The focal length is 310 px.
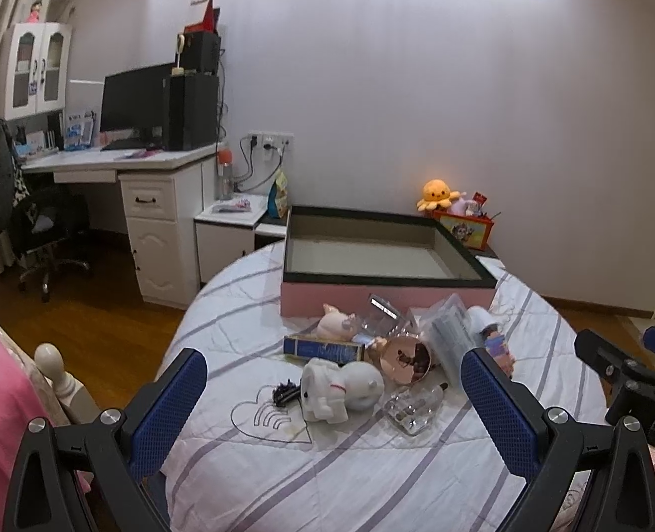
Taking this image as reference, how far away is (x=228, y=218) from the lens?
1330 mm

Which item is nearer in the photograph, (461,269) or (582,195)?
(461,269)

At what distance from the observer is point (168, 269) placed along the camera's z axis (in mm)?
1280

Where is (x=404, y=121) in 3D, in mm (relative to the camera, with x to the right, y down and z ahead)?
(379, -715, 1376)

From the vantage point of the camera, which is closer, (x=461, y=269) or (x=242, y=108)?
(x=461, y=269)

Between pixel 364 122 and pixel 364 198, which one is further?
pixel 364 198

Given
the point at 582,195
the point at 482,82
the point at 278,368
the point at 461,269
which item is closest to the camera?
the point at 278,368

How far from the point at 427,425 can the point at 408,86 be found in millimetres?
1497

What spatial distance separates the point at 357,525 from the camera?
0.152 m

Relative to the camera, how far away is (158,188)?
108.7 centimetres

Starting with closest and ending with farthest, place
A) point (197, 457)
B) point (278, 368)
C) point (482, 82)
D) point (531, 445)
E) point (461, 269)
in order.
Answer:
point (531, 445) → point (197, 457) → point (278, 368) → point (461, 269) → point (482, 82)

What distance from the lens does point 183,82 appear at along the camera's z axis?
41.76 inches

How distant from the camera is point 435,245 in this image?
553mm

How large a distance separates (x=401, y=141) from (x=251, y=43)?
0.937 meters

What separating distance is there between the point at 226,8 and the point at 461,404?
1.865 m

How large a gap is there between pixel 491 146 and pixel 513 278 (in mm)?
1199

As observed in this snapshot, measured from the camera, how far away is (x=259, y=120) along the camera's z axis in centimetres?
143.8

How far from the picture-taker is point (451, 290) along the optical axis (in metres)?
0.363

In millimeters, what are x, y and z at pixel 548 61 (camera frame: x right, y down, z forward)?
(1213, -1122, 1067)

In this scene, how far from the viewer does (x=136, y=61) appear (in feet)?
4.204

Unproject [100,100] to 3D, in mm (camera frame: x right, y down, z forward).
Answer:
(-1519, -1092, 1408)

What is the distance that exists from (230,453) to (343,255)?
0.363 meters

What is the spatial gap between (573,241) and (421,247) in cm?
171.2
